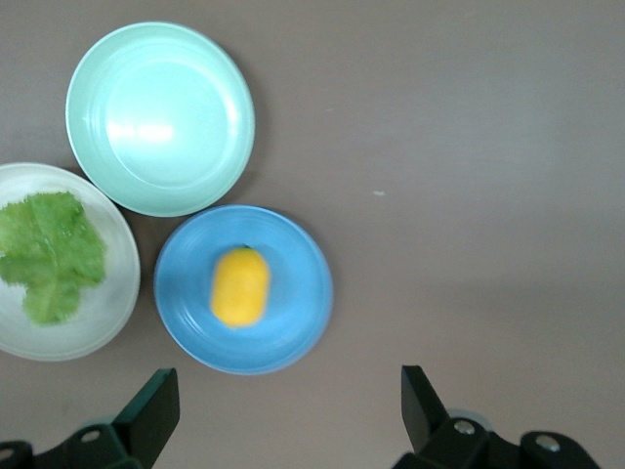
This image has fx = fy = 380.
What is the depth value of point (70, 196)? Approximately 40.3 cm
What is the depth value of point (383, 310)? Approximately 45.3 cm
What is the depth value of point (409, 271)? Approximately 44.4 cm
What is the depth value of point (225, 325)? Approximately 44.8 cm
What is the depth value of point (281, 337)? Approximately 44.5 cm
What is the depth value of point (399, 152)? Approximately 42.2 cm
